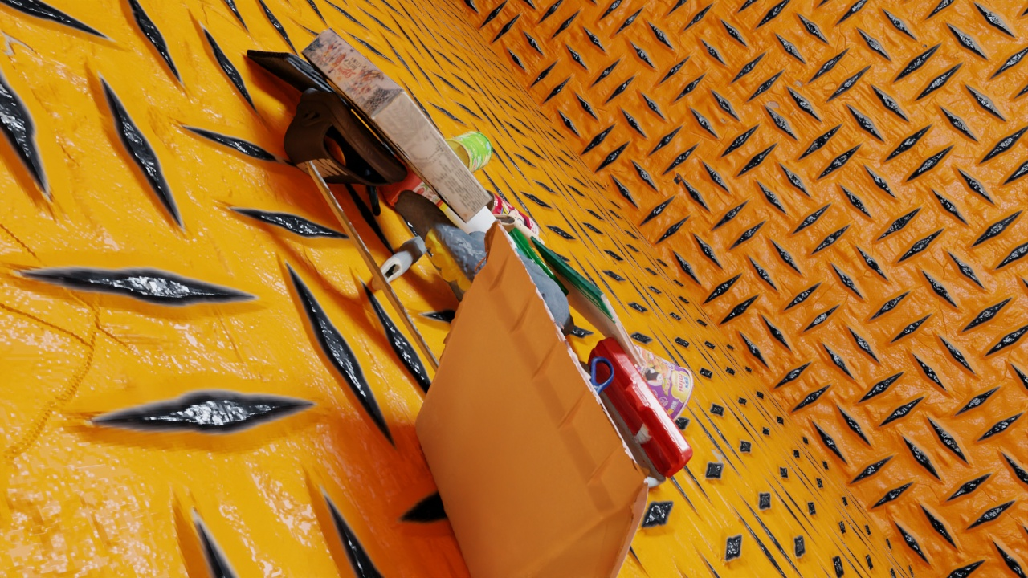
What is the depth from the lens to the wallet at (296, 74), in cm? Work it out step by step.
Edge pixels: (247, 51), (335, 93)
Actual span across the line of sight ≈ 11.9 cm
Apparent span = √((335 − 247)² + (93 − 51)²) = 98 px
Focal length ≈ 740 px
Distance = focal length × actual span / apparent span = 740 × 11.9 / 98 = 89.9 cm
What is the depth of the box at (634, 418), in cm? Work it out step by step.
Edge pixels: (592, 349), (675, 473)
Actual span across the line of sight ≈ 20.1 cm
Apparent span = √((675 − 592)² + (473 − 349)²) = 149 px
Distance = focal length × actual span / apparent span = 740 × 20.1 / 149 = 99.8 cm
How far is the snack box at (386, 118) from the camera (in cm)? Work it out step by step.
Edge pixels: (318, 35), (493, 220)
Actual span across the line of sight ≈ 27.1 cm
Apparent span = √((493 − 318)² + (220 − 35)²) = 255 px
Distance = focal length × actual span / apparent span = 740 × 27.1 / 255 = 78.6 cm
